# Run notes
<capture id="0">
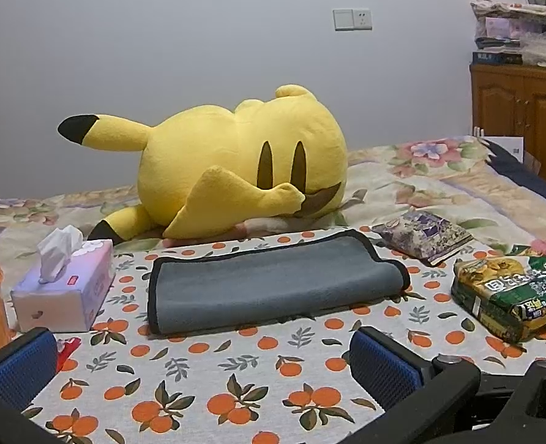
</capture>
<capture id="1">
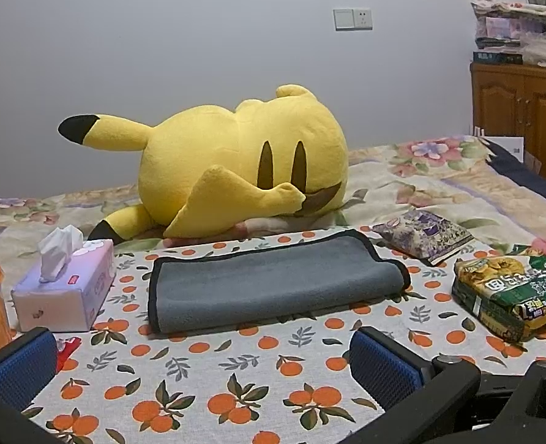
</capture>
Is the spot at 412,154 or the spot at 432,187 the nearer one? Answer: The spot at 432,187.
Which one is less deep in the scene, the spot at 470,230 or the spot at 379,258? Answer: The spot at 379,258.
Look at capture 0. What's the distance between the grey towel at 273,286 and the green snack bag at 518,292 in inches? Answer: Approx. 11.2 inches.
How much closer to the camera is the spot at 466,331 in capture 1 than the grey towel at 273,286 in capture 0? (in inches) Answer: 4.3 inches.
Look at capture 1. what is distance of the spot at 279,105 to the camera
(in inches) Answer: Approx. 32.6 inches.
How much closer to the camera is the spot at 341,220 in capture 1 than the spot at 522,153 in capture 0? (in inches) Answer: 33.0 inches.
